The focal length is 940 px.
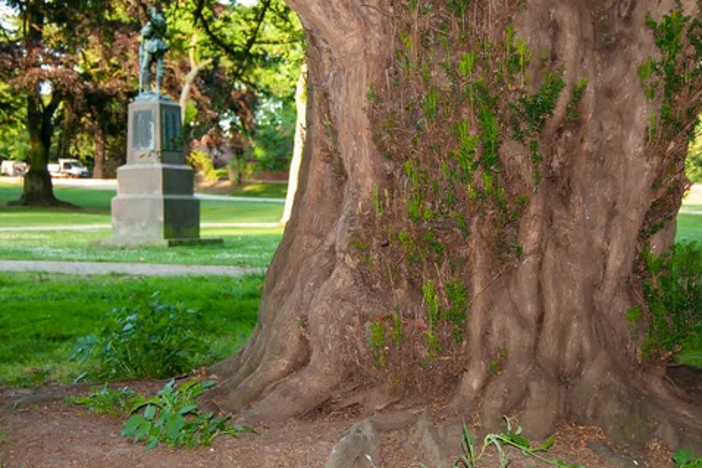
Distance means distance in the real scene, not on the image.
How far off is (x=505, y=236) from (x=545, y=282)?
0.33m

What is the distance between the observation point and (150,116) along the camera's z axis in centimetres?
2167

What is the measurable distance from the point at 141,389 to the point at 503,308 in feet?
8.26

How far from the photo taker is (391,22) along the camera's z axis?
192 inches

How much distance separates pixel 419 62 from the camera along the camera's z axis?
472 cm

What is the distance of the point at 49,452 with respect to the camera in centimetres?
456

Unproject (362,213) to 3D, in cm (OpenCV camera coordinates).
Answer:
(6, -11, 490)

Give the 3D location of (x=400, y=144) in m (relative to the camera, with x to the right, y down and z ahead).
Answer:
(0.25, -0.45, 4.75)

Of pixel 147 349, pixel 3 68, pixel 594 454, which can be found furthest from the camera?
pixel 3 68

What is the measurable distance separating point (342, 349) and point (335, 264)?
49 centimetres

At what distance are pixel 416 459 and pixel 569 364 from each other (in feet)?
3.48

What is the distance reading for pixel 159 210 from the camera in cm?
2109

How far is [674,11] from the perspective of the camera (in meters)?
4.64

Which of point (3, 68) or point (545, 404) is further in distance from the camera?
point (3, 68)

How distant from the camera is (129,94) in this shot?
40532 mm

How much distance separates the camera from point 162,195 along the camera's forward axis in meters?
21.2

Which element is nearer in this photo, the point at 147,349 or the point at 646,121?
the point at 646,121

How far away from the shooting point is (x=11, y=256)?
59.4ft

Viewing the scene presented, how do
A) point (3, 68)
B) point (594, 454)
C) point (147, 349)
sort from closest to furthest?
point (594, 454) → point (147, 349) → point (3, 68)

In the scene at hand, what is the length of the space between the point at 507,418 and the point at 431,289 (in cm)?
74

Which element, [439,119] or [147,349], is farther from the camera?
[147,349]

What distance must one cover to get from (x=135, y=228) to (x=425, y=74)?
1751 cm

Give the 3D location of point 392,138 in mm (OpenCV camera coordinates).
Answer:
(213, -485, 4762)
